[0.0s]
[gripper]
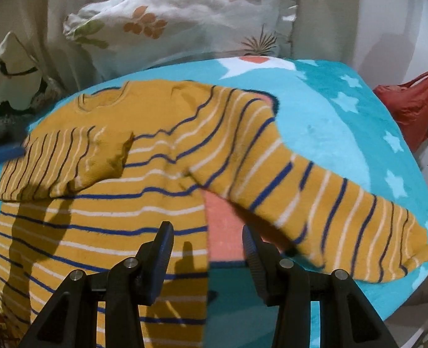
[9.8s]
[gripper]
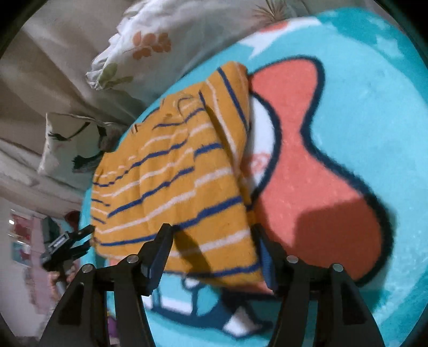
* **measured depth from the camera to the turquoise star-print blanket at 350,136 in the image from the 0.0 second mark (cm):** 21.5
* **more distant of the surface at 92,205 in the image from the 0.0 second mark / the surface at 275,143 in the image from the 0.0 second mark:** surface at 92,205 in the image from the 0.0 second mark
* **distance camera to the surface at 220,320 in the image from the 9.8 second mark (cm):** 10.5
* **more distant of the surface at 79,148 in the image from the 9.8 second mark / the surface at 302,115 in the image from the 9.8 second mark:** surface at 79,148 in the image from the 9.8 second mark
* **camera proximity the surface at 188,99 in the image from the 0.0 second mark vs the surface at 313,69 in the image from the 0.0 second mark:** surface at 188,99 in the image from the 0.0 second mark
